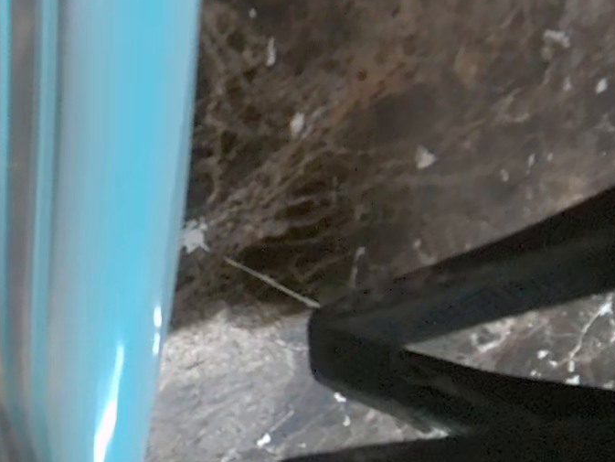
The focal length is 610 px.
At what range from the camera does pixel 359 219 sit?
0.454 feet

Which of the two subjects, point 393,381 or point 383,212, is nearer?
point 393,381

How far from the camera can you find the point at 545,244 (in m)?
0.11

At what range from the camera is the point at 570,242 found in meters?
0.10

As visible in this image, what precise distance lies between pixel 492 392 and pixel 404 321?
0.88 inches

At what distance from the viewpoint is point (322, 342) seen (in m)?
0.12

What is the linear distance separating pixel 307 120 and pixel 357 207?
0.02 m

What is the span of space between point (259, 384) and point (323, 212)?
1.42 inches

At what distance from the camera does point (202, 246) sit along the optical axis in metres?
0.12

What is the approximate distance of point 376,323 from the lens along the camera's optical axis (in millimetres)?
112

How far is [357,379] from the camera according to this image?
119mm

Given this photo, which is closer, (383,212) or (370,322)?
(370,322)

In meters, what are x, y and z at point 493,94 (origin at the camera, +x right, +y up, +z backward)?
(0.036, 0.026, -0.153)

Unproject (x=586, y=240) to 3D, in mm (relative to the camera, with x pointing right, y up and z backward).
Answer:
(37, -2, -104)

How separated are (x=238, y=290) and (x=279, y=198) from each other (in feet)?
0.06

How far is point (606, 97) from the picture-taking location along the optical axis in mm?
175

